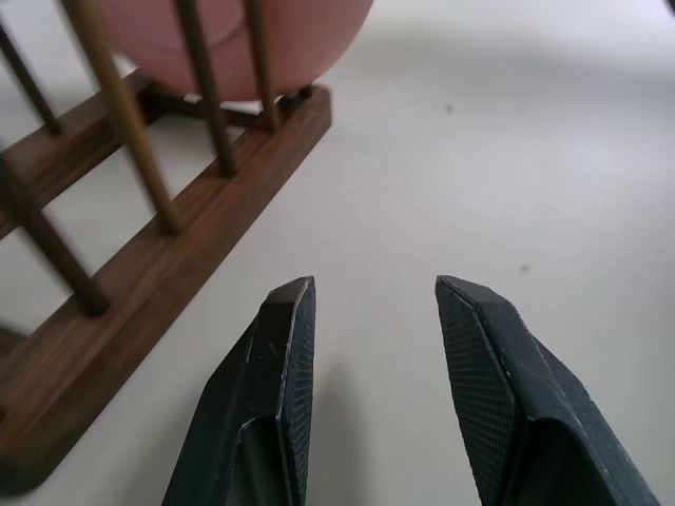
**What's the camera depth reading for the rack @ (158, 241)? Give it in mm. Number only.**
156

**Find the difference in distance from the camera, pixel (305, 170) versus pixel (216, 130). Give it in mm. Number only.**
44

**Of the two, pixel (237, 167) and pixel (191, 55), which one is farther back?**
pixel (237, 167)

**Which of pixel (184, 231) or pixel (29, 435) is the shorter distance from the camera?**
pixel (29, 435)

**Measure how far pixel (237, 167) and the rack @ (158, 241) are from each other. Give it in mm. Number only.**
53

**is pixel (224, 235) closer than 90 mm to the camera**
No.

